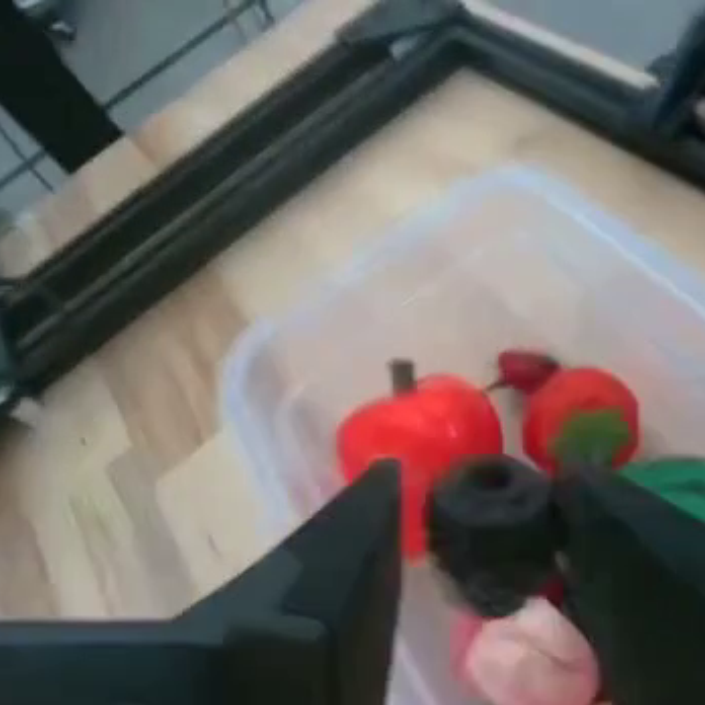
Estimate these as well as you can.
### If this image were projected onto a see-through screen, is the round green watermelon on the right or left for viewers on the projector's side?
right

### If the round green watermelon shifted slightly right in the frame, would the horizontal distance between the round green watermelon and the small dark bumpy fruit at (491, 515) shrink?
no

